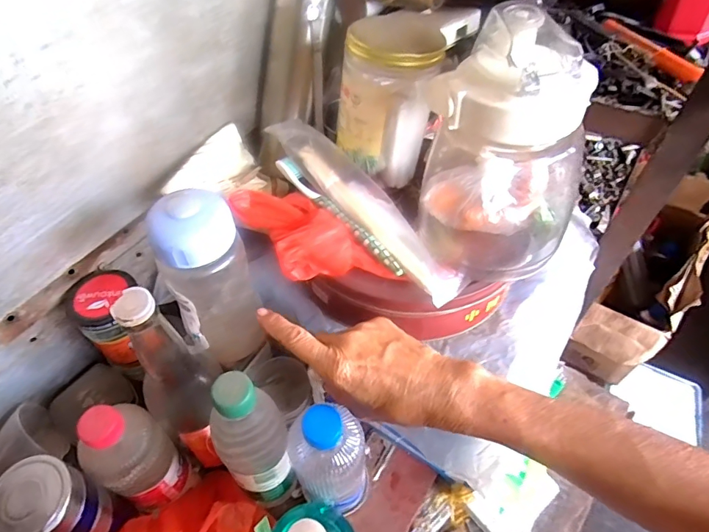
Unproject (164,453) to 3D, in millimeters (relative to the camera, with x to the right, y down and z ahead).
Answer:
(-184, 181, 430)

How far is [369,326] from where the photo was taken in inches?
14.38

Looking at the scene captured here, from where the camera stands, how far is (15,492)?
0.32 m

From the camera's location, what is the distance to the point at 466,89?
0.31 metres

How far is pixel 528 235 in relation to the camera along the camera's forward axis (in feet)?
1.40

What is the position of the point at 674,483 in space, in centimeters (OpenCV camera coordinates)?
(18.3, 12.5, 28.4)

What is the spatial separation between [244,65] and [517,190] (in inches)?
12.16

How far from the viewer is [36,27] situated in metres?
0.30

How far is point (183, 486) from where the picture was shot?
18.44 inches

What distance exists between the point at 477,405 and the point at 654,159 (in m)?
0.29

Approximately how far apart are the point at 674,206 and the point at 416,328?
1.11m

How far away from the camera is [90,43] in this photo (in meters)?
0.34

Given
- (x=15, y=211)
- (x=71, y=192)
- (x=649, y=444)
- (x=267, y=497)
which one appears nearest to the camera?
(x=649, y=444)

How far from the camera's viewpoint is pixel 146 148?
423 mm

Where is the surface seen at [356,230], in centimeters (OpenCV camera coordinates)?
(0.1, -3.1, 40.4)

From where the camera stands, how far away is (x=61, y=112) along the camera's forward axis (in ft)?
1.13

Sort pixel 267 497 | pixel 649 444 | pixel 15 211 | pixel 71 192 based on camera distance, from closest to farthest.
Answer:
pixel 649 444 < pixel 15 211 < pixel 71 192 < pixel 267 497

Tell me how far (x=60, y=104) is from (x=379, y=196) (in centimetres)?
27.2

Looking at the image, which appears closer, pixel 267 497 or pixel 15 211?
pixel 15 211

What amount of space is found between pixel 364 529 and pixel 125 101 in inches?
18.57

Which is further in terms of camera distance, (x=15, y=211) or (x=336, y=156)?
(x=336, y=156)

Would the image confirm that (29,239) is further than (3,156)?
Yes

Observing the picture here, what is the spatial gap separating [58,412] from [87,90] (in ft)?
1.02
